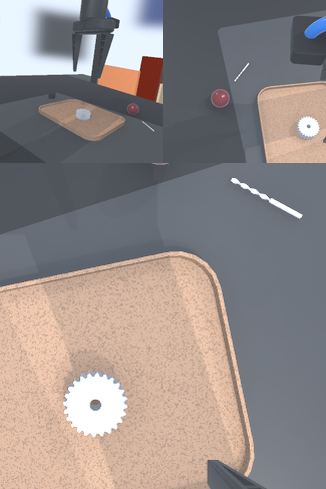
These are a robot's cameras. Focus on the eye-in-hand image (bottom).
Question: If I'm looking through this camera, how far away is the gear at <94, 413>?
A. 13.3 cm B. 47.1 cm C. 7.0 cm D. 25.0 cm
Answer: D

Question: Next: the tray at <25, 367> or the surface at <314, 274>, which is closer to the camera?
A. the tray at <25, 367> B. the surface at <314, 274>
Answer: A

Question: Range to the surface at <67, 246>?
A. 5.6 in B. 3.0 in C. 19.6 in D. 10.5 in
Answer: D

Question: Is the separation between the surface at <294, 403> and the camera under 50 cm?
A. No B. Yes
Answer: B

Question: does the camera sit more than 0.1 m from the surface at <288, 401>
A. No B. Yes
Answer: B

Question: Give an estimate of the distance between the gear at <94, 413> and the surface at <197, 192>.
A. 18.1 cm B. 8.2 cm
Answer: A

